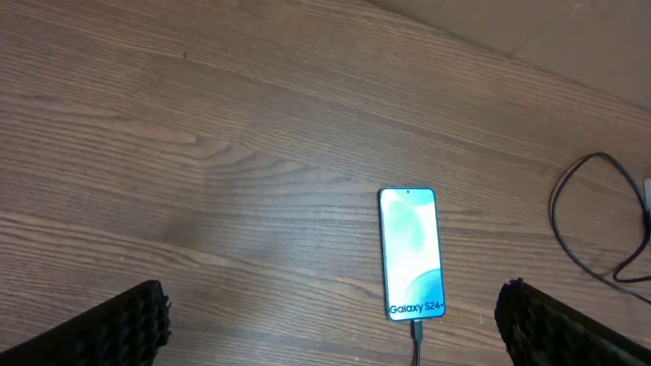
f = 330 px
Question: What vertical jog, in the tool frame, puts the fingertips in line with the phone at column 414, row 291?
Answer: It's 217 mm down in the gripper's frame.

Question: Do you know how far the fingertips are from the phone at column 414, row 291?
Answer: Around 332 mm to the phone.

